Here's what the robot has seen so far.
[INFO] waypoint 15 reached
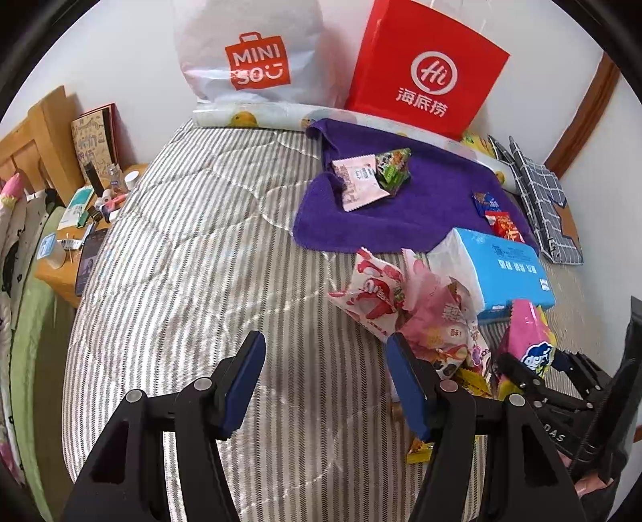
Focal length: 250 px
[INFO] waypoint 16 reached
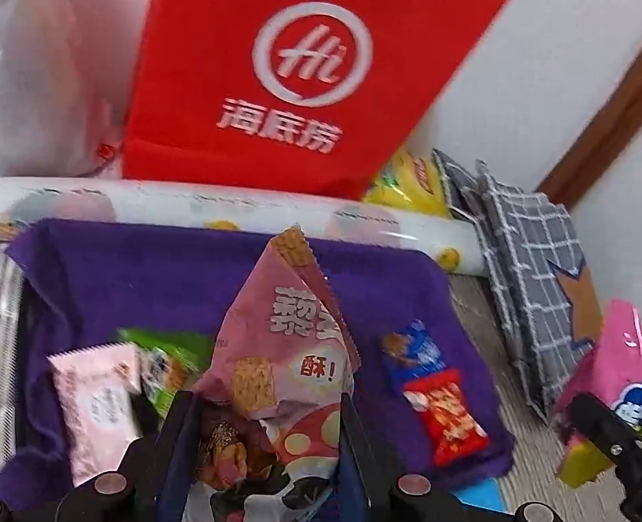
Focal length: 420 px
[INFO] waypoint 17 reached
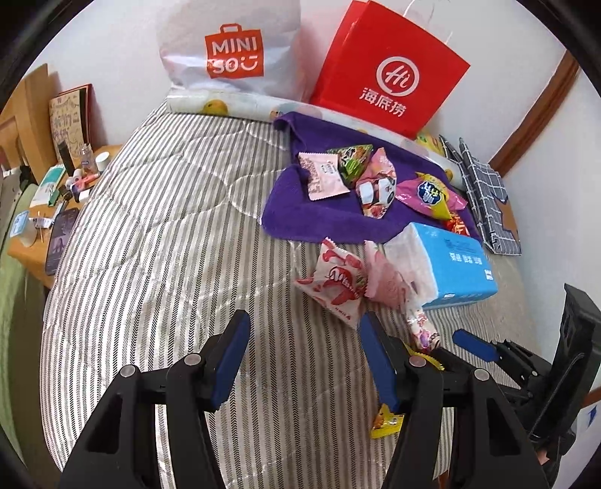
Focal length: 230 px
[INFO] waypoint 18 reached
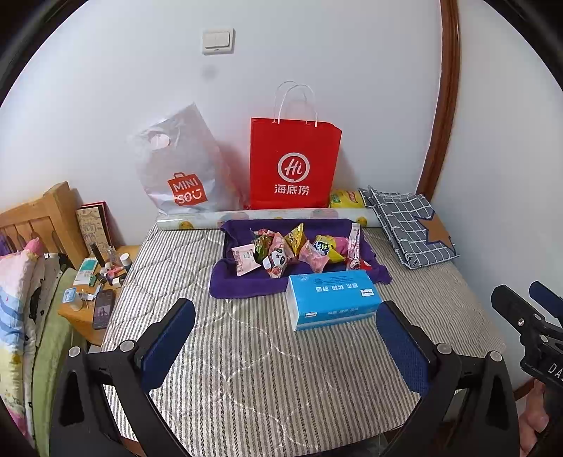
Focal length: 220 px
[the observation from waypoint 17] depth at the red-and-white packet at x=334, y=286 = 19.7 cm
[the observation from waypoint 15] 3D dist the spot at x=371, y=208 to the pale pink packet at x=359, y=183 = 3.2 cm
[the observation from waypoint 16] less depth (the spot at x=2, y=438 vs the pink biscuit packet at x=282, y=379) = the pink biscuit packet at x=282, y=379
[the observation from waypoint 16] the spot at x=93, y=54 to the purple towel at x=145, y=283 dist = 22.2 cm
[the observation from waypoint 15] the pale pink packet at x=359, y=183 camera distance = 26.4 cm
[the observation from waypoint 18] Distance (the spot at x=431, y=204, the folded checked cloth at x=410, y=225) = 28.2 cm
